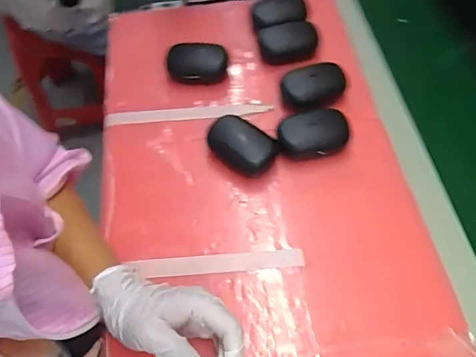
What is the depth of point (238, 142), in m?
0.459
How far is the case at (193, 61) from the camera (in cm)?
56.5
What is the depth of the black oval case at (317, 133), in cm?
48.4
